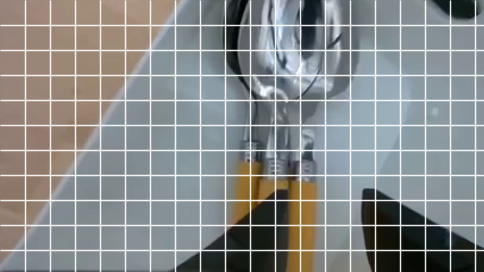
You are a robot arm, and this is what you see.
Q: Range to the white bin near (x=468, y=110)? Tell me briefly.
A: Maybe 15.7 cm.
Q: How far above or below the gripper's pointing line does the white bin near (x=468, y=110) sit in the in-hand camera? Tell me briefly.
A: I'd say 1.4 cm up.
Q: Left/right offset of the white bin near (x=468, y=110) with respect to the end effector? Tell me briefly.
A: Should be 7.1 cm right.
